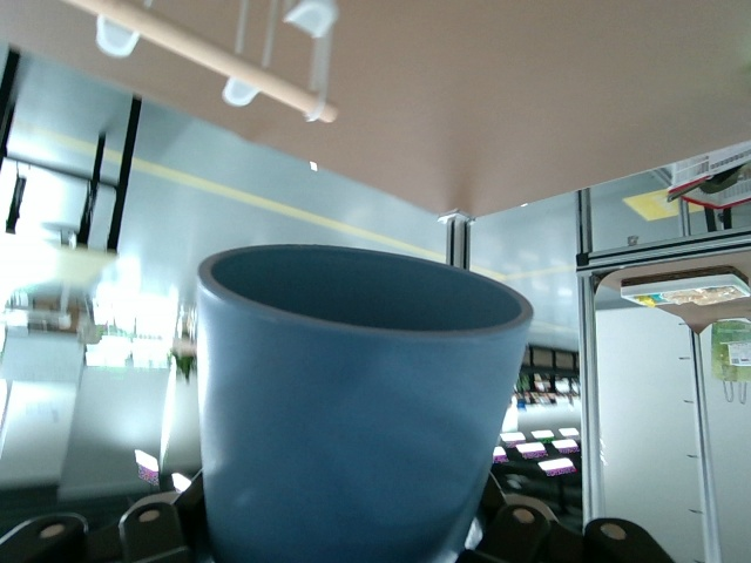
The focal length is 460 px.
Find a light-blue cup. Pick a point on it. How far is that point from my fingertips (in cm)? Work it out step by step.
Where the fingertips would meet: pixel (350, 458), depth ~ 16.4 cm
Light-blue cup: pixel (353, 400), depth ~ 7.8 cm
Forward = object depth - fingertip depth = 7.8 - 16.4 = -8.6 cm
Right of the fingertips ~ 0.6 cm
Down from the fingertips ~ -4.3 cm
Straight-line distance = sqrt(forward**2 + right**2 + down**2) = sqrt((-8.6)**2 + 0.6**2 + (-4.3)**2) = 9.6 cm
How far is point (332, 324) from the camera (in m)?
0.077
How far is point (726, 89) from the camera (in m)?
0.509
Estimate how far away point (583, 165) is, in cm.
70.9
